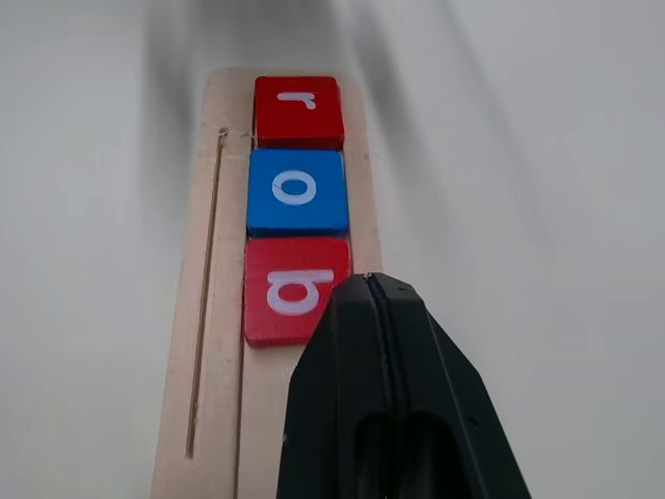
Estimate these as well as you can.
Question: Check whether the surface at <175, 296> lies at a greater depth than the surface at <445, 44>.
A: No
B: Yes
Answer: A

Question: Looking at this photo, what's the depth of the surface at <183, 304>?
A: 0.051 m
B: 0.077 m
C: 0.176 m
D: 0.116 m
Answer: D

Question: So how far away from us is the surface at <376, 107> in this picture?
A: 0.513 m
B: 0.293 m
C: 0.167 m
D: 0.095 m
Answer: C

Question: From this vantage point, how far off is the surface at <189, 161>?
A: 0.147 m
B: 0.246 m
C: 0.087 m
D: 0.052 m
Answer: A

Question: I'd like to know which is nearer the camera: the surface at <424, 248> or the surface at <316, 284>.
A: the surface at <316, 284>
B: the surface at <424, 248>
Answer: A

